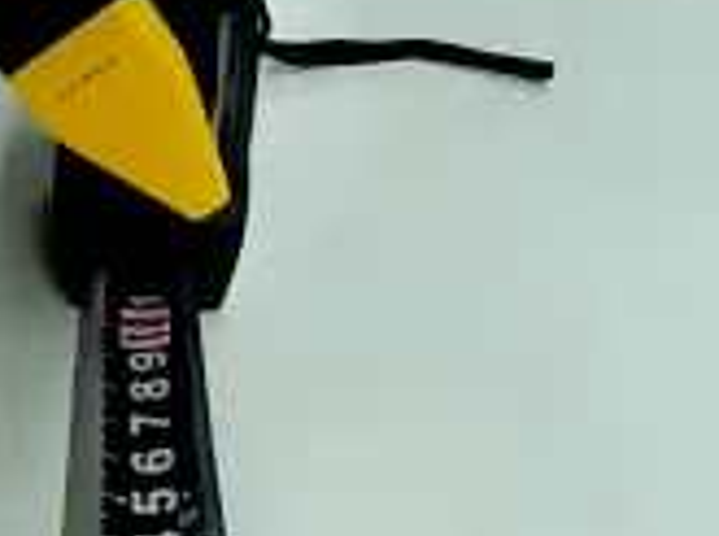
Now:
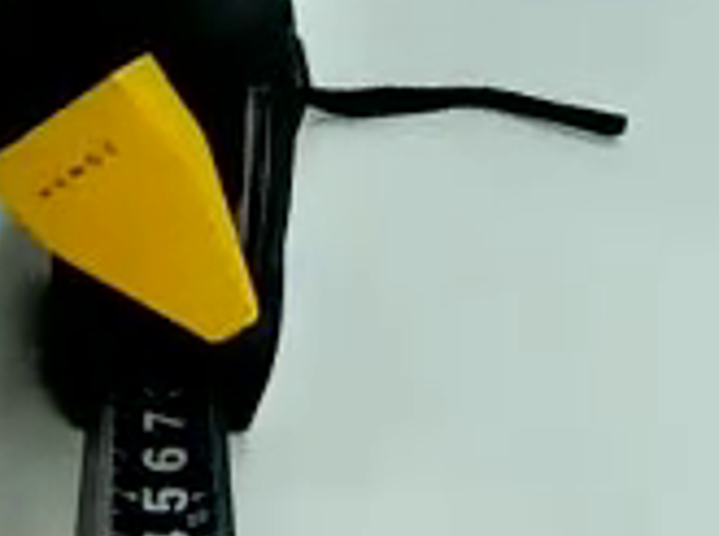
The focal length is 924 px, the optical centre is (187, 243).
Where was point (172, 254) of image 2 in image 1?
[160, 143]
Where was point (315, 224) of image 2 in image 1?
[277, 167]
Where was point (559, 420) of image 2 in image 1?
[495, 316]
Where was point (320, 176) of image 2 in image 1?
[279, 121]
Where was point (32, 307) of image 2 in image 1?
[28, 226]
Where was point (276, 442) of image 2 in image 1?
[244, 330]
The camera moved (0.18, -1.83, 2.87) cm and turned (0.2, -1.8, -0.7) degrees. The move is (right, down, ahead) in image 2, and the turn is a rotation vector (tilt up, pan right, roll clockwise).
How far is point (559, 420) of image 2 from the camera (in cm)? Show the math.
In image 1: (495, 316)
Lens distortion: too large to triangulate
Estimated depth ≈ 18.3 cm
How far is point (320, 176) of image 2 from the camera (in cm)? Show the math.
In image 1: (279, 121)
Lens distortion: small
Without the rotation = (279, 121) rotated by (-0.2, 1.8, 0.7) degrees = (310, 125)
Parallax in y = 125 − 176 = -51 px
Pixels from centre = 125 − 243 = -118 px
Depth = (focal length × move down − pixels from centre × move ahead) / parallax = (924 × (-1.83) − (-118) × 2.87) / (-51) = (-1690.92 − (-338.66)) / (-51) = -1352.26 / (-51) = 26.5 cm
